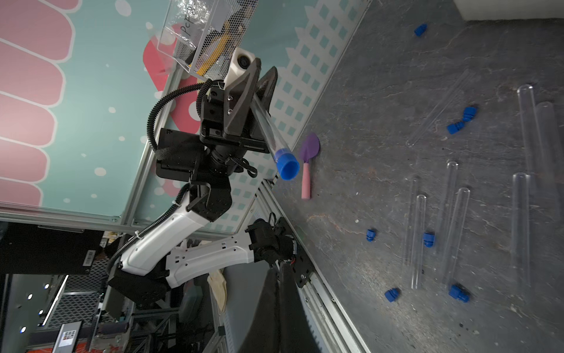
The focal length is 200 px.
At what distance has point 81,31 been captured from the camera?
50.3cm

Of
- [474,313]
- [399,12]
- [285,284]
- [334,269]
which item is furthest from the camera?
[399,12]

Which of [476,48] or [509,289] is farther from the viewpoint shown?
[476,48]

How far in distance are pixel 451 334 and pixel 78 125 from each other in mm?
970

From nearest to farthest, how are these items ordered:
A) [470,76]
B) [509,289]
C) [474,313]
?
[509,289], [474,313], [470,76]

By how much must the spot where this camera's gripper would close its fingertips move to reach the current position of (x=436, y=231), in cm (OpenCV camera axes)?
(27.1, 4.6, 24.1)

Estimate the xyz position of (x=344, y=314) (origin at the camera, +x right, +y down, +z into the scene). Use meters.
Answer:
(0.147, 0.292, 0.433)

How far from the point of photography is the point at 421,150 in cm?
38.9

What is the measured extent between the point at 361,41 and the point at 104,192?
962mm

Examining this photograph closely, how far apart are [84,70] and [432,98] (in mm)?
860

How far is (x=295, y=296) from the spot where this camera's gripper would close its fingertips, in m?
0.020

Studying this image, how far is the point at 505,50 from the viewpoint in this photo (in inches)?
12.72

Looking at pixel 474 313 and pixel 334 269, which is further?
pixel 334 269

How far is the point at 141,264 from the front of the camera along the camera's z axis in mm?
393

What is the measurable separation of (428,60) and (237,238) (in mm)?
584

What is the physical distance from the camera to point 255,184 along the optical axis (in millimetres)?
822

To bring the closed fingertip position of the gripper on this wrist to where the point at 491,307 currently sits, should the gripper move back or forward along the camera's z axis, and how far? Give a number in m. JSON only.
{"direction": "forward", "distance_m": 0.175}

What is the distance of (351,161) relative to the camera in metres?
0.520

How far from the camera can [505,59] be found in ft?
1.053

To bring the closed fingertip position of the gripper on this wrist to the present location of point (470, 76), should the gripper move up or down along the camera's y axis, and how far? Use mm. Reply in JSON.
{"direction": "up", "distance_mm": 209}

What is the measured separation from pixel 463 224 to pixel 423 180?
0.291ft

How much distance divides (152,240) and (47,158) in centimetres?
53.6

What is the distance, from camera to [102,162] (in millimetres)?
636

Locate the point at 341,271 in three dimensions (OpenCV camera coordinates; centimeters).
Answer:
(15.2, 22.2, 46.7)

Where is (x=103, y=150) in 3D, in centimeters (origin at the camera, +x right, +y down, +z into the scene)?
(-55.1, -5.9, 62.4)

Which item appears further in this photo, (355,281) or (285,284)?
(355,281)

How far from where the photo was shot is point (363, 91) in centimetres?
55.1
